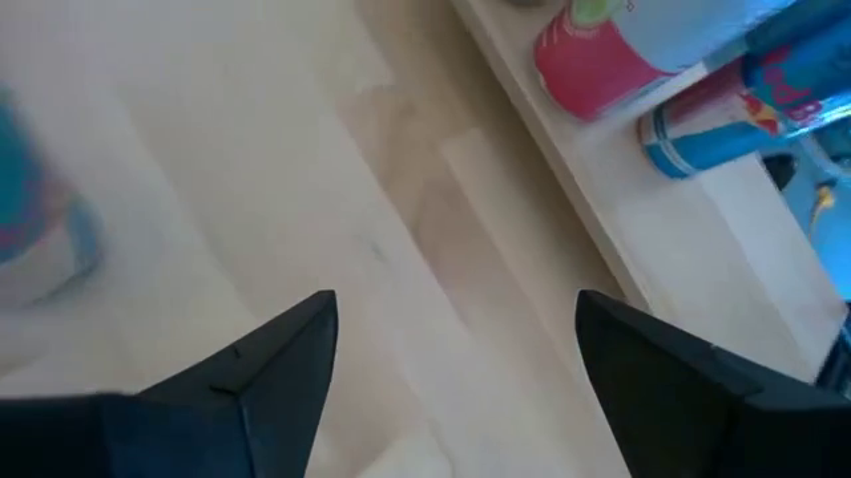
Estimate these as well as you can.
[request] Move the end effector until it points at the can at (x=775, y=94) — how far in each direction, sideways and vertical? Answer in a sentence.
[reply] Adjust 157 millimetres right and 47 millimetres up.
[request] Along the approach direction, how far is the can at (x=775, y=94) past the fingertips? Tell me briefly.
[reply] About 121 millimetres.
